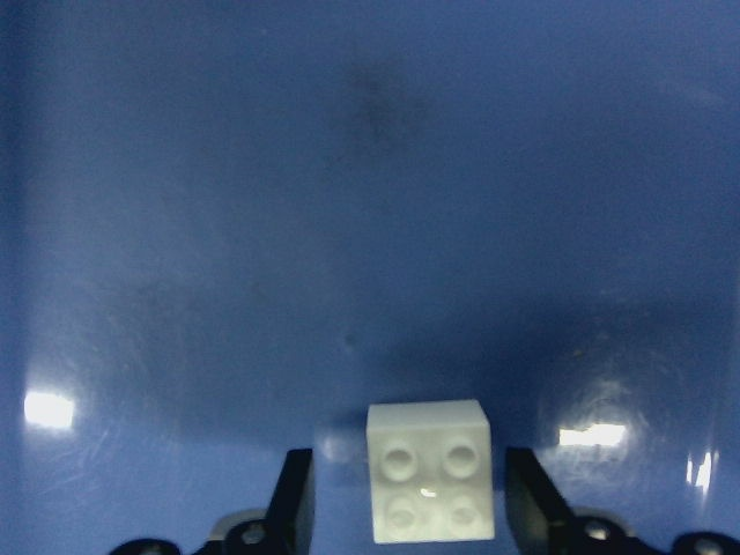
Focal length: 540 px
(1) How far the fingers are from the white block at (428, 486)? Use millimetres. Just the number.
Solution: 19
